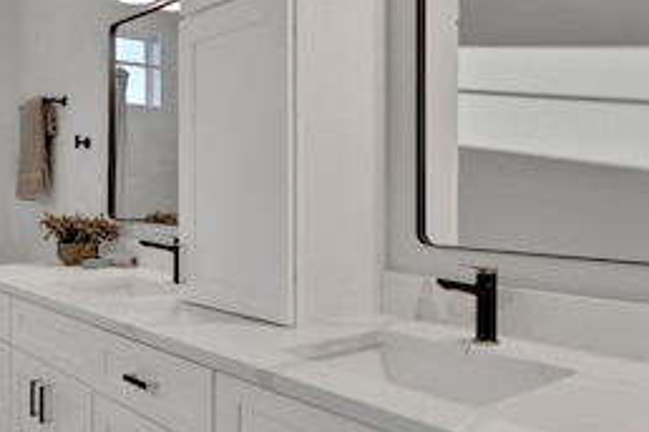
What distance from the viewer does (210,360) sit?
1.33 metres

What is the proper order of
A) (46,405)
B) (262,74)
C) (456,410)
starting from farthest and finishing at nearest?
(46,405)
(262,74)
(456,410)

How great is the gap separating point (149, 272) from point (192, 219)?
0.68 m

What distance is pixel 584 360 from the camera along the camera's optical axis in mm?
1331

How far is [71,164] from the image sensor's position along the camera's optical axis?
301cm

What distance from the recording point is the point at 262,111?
1614 millimetres

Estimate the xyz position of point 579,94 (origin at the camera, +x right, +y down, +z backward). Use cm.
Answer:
(53, -26, -148)

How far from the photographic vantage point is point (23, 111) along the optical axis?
3186 millimetres

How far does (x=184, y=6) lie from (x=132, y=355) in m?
0.96

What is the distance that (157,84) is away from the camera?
243cm

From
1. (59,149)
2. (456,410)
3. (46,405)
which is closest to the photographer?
(456,410)

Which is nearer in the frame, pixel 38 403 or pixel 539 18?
pixel 539 18

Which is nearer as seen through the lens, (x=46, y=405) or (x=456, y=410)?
(x=456, y=410)

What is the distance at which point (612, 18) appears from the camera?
1.42 metres

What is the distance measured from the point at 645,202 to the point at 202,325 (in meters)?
0.96

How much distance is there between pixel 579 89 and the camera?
148 centimetres

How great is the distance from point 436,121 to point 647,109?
470mm

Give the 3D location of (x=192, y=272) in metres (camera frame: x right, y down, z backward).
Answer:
(-0.37, 0.15, -1.84)

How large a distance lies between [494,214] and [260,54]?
660 millimetres

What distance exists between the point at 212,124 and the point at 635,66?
98 centimetres

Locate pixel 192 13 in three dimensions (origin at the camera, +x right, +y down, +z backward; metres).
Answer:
(-0.37, -0.56, -1.82)

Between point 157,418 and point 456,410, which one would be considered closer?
point 456,410

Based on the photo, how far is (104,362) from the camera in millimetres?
1662
